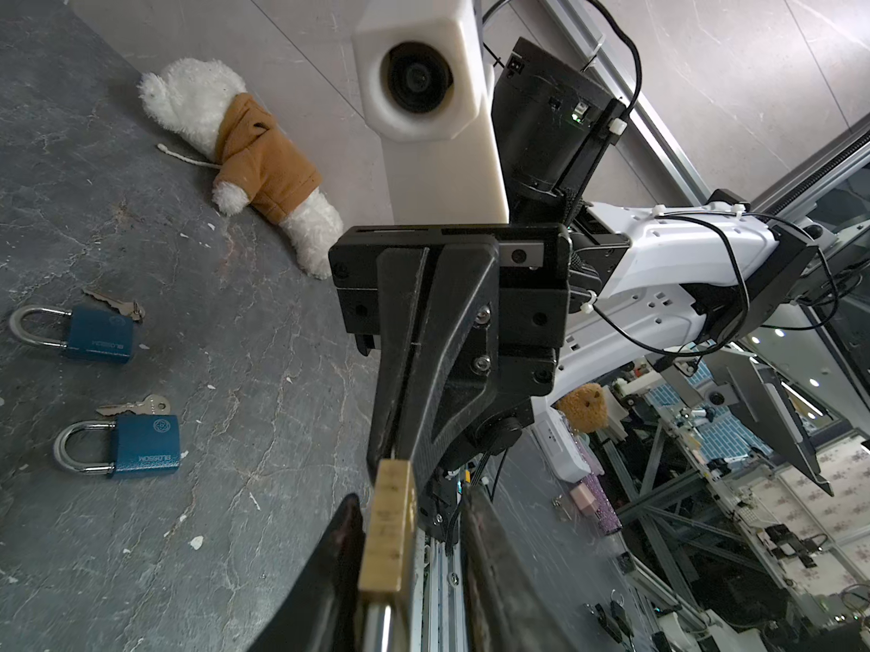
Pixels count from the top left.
Ignore everything else; how wide is the lock at (97, 331)? No need to be exact. Tell me briefly. -> 3 cm wide.
